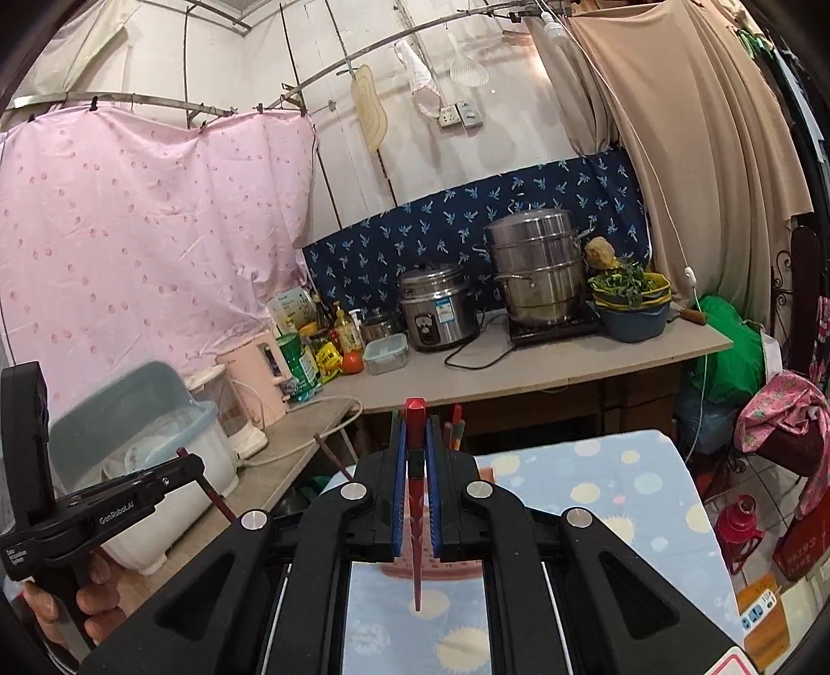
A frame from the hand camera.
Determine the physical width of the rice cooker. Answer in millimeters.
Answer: 234 mm.
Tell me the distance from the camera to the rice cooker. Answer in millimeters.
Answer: 997 mm.
